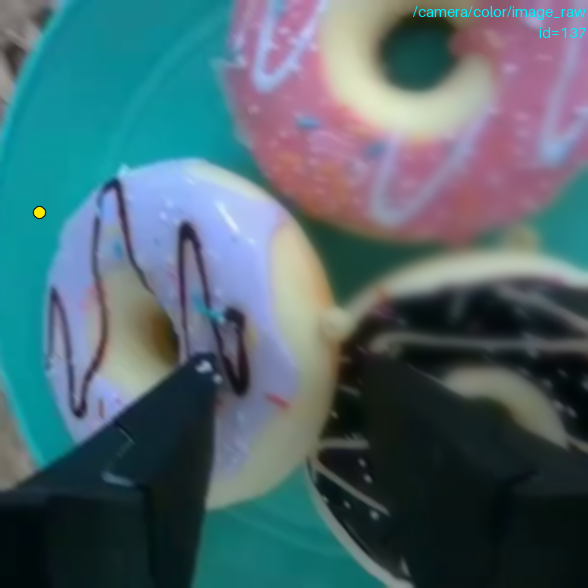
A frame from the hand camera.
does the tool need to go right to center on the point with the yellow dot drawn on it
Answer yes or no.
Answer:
no
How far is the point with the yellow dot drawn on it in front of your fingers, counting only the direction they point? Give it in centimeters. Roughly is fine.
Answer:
4
